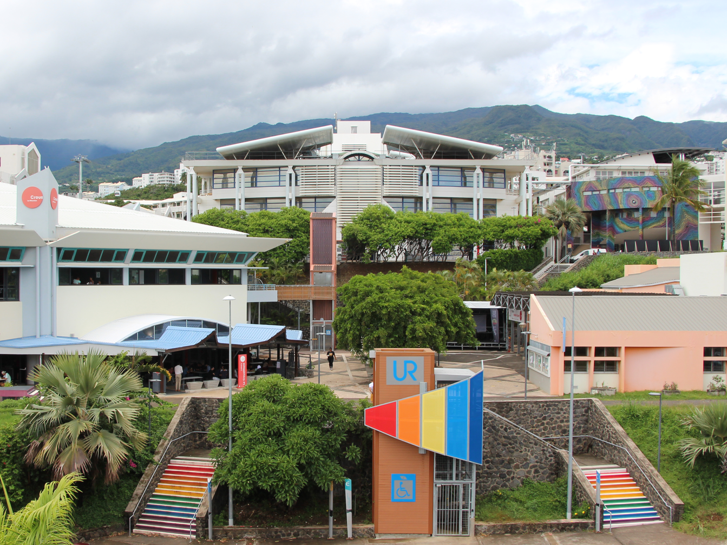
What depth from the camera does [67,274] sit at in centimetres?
3726

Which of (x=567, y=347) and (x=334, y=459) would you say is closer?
(x=334, y=459)

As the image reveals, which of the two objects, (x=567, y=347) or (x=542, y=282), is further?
(x=542, y=282)

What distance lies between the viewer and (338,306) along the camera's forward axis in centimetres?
5325

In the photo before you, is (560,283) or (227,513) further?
(560,283)

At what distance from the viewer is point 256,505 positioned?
24.0 m

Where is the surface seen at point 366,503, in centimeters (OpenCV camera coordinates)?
(14, 931, 2515)

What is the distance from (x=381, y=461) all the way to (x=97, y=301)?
22.6 m

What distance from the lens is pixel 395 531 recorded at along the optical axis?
74.5 ft

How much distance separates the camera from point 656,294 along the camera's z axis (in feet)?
122

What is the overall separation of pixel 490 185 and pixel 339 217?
63.8 feet

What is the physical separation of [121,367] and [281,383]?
7.44 meters

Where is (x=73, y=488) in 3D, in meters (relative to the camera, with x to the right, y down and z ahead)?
(-6.13, 4.57, 13.40)

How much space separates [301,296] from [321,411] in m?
28.8

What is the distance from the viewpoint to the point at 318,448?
21823mm

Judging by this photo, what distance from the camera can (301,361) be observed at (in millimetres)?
44810

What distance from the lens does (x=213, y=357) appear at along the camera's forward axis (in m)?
37.9

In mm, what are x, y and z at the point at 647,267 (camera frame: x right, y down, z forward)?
(25311, -483, 54823)

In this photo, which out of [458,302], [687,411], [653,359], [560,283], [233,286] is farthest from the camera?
[560,283]

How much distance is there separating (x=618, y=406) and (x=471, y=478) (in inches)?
319

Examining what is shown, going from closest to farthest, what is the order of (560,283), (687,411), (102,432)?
(102,432) < (687,411) < (560,283)

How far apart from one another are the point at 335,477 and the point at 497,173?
6224 centimetres

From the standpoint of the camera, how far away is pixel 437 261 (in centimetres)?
7047
